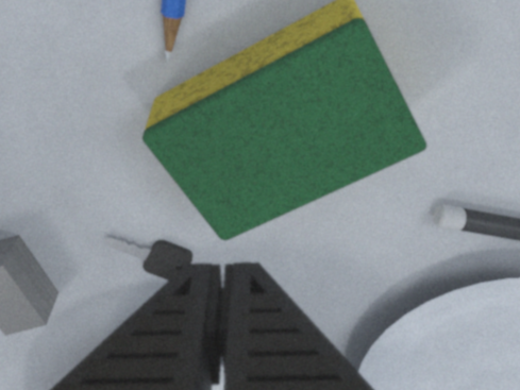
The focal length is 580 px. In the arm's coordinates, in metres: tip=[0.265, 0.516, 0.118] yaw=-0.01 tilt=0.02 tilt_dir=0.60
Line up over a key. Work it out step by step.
Key: at (155, 255)
Where the gripper would land: (238, 27)
Offset right in the picture ≈ -0.049 m
Offset up in the picture ≈ -0.123 m
Picture right, in the arm's axes = (cos(yaw), sin(yaw)) = (cos(-0.01), sin(-0.01)) = (1.000, -0.010)
Picture up, in the arm's axes = (-sin(yaw), cos(yaw)) = (0.010, 1.000)
Move = offset right * picture right + offset up * picture up = -0.049 * (1.000, -0.010) + (-0.123) * (0.010, 1.000) = (-0.050, -0.123) m
New position = tip + move = (0.265, 0.516) + (-0.050, -0.123) = (0.215, 0.393) m
Distance to move = sqrt((-0.050)^2 + (-0.123)^2) = 0.133 m
Lined up before the move (within 0.02 m)? 0.133 >= 0.02, so no
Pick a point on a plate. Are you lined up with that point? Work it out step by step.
Plate: at (509, 349)
Where the gripper would land: (238, 27)
Offset right in the picture ≈ 0.152 m
Offset up in the picture ≈ -0.203 m
Picture right, in the arm's axes = (cos(yaw), sin(yaw)) = (cos(-0.01), sin(-0.01)) = (1.000, -0.010)
Picture up, in the arm's axes = (-sin(yaw), cos(yaw)) = (0.010, 1.000)
Move = offset right * picture right + offset up * picture up = 0.152 * (1.000, -0.010) + (-0.203) * (0.010, 1.000) = (0.150, -0.205) m
New position = tip + move = (0.265, 0.516) + (0.150, -0.205) = (0.415, 0.311) m
Distance to move = sqrt(0.150^2 + (-0.205)^2) = 0.254 m
Lined up (within 0.02 m)? 0.254 >= 0.02, so no
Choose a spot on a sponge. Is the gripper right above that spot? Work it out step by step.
Sponge: at (284, 121)
Where the gripper would land: (238, 27)
Offset right in the picture ≈ 0.017 m
Offset up in the picture ≈ -0.027 m
Picture right, in the arm's axes = (cos(yaw), sin(yaw)) = (cos(-0.01), sin(-0.01)) = (1.000, -0.010)
Picture up, in the arm's axes = (-sin(yaw), cos(yaw)) = (0.010, 1.000)
Move = offset right * picture right + offset up * picture up = 0.017 * (1.000, -0.010) + (-0.027) * (0.010, 1.000) = (0.017, -0.027) m
New position = tip + move = (0.265, 0.516) + (0.017, -0.027) = (0.282, 0.489) m
Distance to move = sqrt(0.017^2 + (-0.027)^2) = 0.032 m
Lined up (within 0.02 m)? 0.032 >= 0.02, so no
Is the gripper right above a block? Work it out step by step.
Block: at (11, 285)
Where the gripper would land: (238, 27)
Offset right in the picture ≈ -0.118 m
Offset up in the picture ≈ -0.122 m
Picture right, in the arm's axes = (cos(yaw), sin(yaw)) = (cos(-0.01), sin(-0.01)) = (1.000, -0.010)
Picture up, in the arm's axes = (-sin(yaw), cos(yaw)) = (0.010, 1.000)
Move = offset right * picture right + offset up * picture up = -0.118 * (1.000, -0.010) + (-0.122) * (0.010, 1.000) = (-0.119, -0.121) m
New position = tip + move = (0.265, 0.516) + (-0.119, -0.121) = (0.146, 0.395) m
Distance to move = sqrt((-0.119)^2 + (-0.121)^2) = 0.170 m
Lined up (within 0.02 m)? 0.170 >= 0.02, so no
